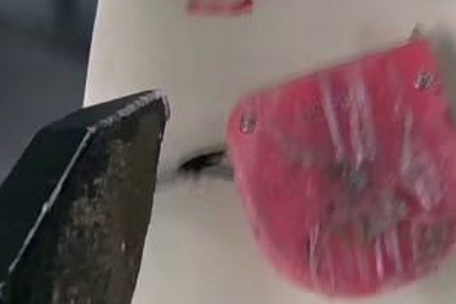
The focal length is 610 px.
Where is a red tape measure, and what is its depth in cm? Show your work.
Position in the image: (352, 174)
Edge pixels: (319, 70), (395, 287)
Size in the image = sqrt((395 - 319)^2 + (287 - 70)^2) = 230 px
Real size ≈ 5.7 cm
Distance = focal length * real size / size in the image = 610 * 5.7 / 230 = 15.1 cm
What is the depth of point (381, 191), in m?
0.151
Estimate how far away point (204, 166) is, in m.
0.166
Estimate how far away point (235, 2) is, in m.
0.177
